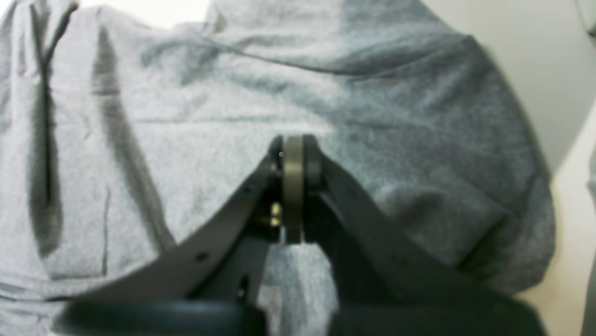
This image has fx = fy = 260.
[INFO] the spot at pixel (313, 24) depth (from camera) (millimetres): 207
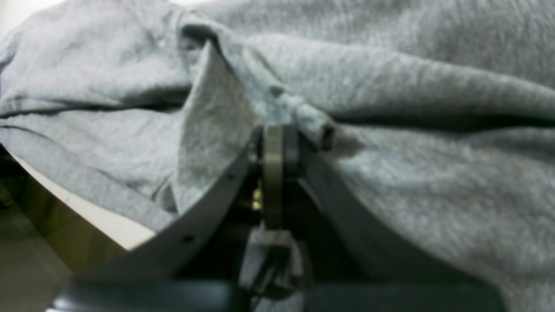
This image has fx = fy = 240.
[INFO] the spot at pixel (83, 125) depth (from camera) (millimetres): 181
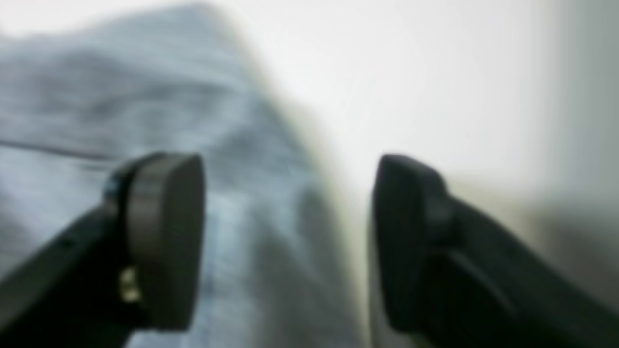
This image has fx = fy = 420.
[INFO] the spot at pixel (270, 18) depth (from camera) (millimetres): 147
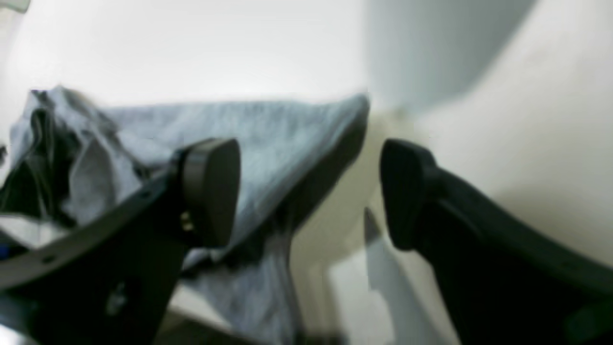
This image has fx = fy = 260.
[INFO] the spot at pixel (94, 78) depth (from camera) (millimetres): 324
